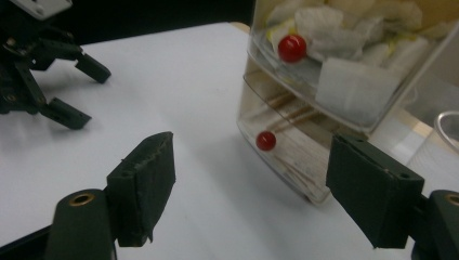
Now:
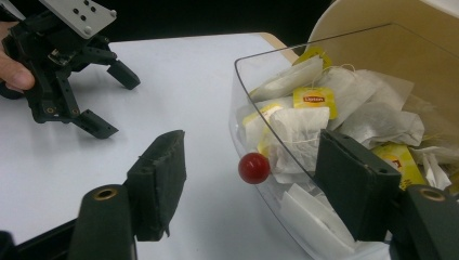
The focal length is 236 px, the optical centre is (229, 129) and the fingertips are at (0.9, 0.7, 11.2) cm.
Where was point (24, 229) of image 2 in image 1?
out of view
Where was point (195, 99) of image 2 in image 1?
[171, 84]
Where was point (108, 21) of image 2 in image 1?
[64, 5]
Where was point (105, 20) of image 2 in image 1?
[60, 3]
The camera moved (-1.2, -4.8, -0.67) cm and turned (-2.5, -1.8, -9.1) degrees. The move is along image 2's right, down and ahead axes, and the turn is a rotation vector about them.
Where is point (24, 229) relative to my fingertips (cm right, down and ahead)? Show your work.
Match in image 1: out of view, so can't triangulate
Estimated depth ≈ 19.5 cm
Right of the camera ≈ -17.1 cm
Down from the camera ≈ 8.3 cm
Offset = (right, down, depth) - fingertips = (-17.1, 8.3, 19.5) - (0.9, 0.7, 11.2) = (-18.0, 7.6, 8.3) cm
Between the fingers? no
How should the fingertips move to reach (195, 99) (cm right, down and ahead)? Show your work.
Match in image 1: (171, 84)
Lens distortion: small
Corrected for the turn = (171, 84) rotated by (2.5, 1.8, 9.1) degrees = (187, 66)
Shift in y = 66 - 99 = -33 px
Pixels from centre = 66 - 129 = -63 px
Depth = (focal length × move down - pixels from centre × move ahead) / shift = (236 × (-4.8) - (-63) × (-0.67)) / (-33) = (-1132.8 - 42.21) / (-33) = -1175.01 / (-33) = 35.6 cm
Right of the camera = (x - centre x) × depth / focal length = (195 - 229) × 35.6 / 236 = -5.1 cm
Down from the camera = (y - centre y) × depth / focal length = (99 - 129) × 35.6 / 236 = -4.5 cm
Offset = (right, down, depth) - fingertips = (-5.1, -4.5, 35.6) - (0.9, 0.7, 11.2) = (-6.0, -5.2, 24.4) cm
Between the fingers? no
